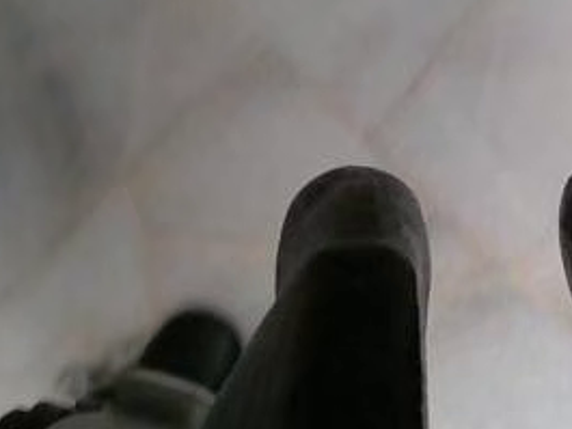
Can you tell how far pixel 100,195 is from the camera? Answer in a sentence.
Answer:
It's roughly 63.8 centimeters from the lens.
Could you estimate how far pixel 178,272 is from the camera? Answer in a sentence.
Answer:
I'd estimate 63.8 centimeters.
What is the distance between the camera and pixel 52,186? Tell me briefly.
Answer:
Maybe 63.8 centimeters.
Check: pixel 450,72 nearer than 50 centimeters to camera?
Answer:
no
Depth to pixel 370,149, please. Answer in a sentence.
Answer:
The depth is 63.8 centimeters.
